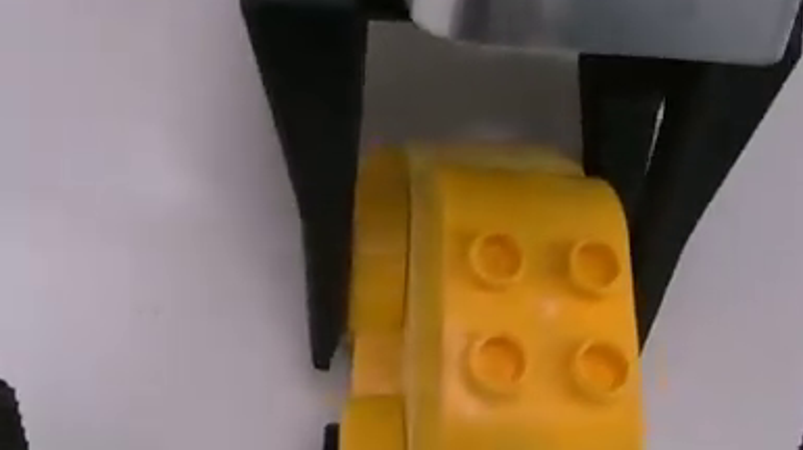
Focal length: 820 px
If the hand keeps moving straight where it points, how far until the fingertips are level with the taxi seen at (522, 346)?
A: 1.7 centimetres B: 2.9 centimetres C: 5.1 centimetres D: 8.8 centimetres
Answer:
B
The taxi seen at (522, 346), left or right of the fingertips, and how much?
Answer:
right: 1.6 centimetres
